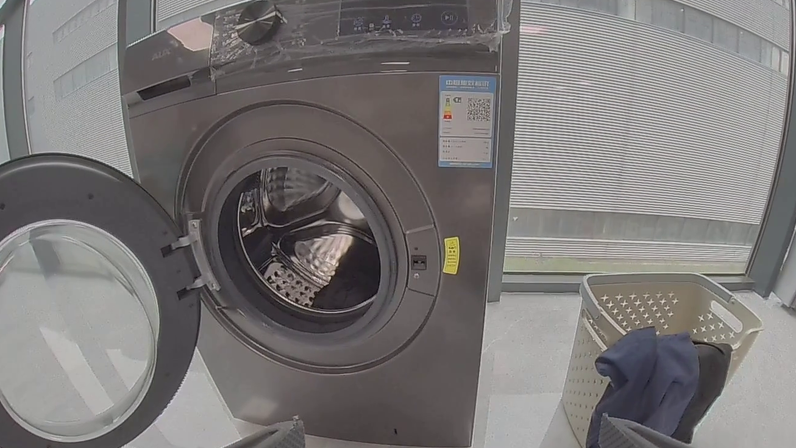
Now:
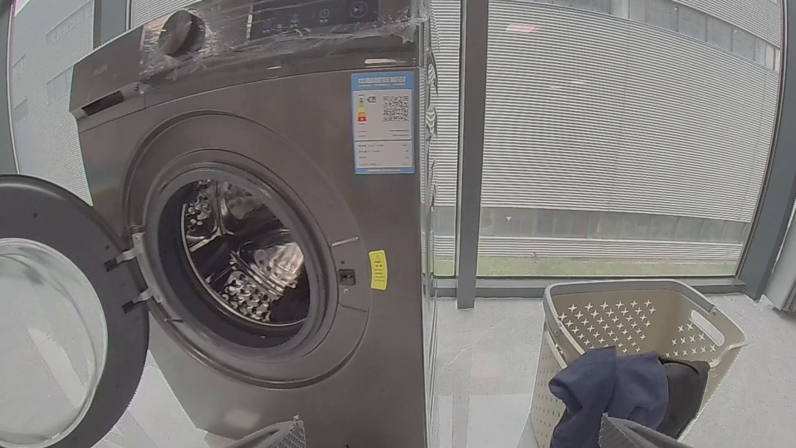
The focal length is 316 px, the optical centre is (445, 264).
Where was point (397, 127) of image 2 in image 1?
[479, 125]
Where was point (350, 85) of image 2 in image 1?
[438, 86]
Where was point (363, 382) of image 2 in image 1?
[421, 365]
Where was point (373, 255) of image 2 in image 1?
[448, 241]
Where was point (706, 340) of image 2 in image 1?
[725, 328]
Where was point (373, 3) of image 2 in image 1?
[462, 13]
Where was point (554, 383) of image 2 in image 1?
[601, 361]
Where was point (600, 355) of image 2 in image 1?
[641, 334]
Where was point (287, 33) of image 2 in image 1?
[379, 33]
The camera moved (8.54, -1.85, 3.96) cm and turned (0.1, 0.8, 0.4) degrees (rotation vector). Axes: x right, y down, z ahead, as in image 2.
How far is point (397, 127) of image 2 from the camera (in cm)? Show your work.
In image 1: (479, 125)
Lens distortion: too large to triangulate
Depth by eye: about 32.2 cm
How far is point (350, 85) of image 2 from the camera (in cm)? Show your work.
In image 1: (438, 86)
Lens distortion: too large to triangulate
Depth by eye: about 30.1 cm
